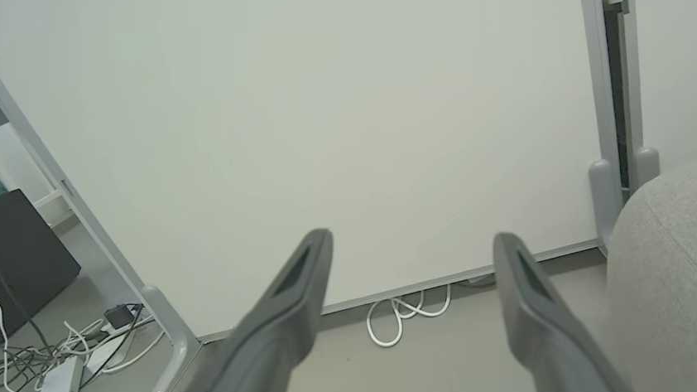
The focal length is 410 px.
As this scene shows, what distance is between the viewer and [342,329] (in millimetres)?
934

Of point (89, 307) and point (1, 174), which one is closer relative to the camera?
point (89, 307)

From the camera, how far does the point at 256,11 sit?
0.67 m

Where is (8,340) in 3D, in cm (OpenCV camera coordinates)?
(-128.7, 55.0, 166.6)

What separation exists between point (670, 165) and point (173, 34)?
874mm

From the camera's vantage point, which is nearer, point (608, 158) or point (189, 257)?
point (608, 158)

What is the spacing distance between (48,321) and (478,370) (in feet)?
5.98

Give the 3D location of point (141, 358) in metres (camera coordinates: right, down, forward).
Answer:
(-0.570, 0.453, 1.187)

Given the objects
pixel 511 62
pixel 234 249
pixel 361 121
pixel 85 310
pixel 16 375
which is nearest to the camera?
pixel 511 62

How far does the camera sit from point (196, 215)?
0.85 meters

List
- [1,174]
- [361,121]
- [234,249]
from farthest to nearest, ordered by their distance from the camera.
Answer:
[1,174], [234,249], [361,121]

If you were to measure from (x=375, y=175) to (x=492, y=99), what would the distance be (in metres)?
0.24

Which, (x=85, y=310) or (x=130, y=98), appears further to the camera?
(x=85, y=310)

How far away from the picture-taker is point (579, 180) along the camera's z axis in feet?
2.24

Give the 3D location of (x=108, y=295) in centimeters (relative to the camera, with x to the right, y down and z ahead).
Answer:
(-96.6, 40.6, 176.6)

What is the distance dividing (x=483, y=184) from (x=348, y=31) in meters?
0.34

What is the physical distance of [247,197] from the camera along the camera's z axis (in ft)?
2.67

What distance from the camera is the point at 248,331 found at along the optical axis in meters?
0.08

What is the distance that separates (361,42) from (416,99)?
0.12 m

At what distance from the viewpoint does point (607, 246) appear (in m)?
0.70

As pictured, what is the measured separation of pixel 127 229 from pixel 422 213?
0.60 metres

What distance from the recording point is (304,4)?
646mm

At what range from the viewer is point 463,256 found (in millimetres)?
789
